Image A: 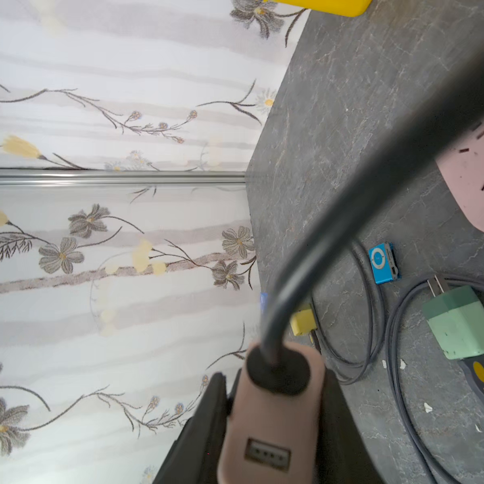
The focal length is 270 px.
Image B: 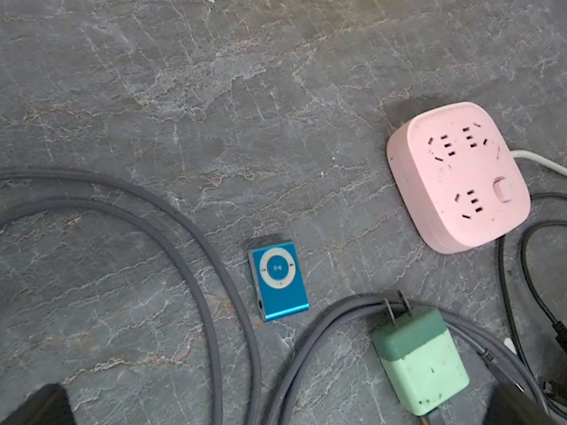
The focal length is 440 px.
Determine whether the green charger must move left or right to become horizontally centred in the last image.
left
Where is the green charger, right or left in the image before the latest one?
right
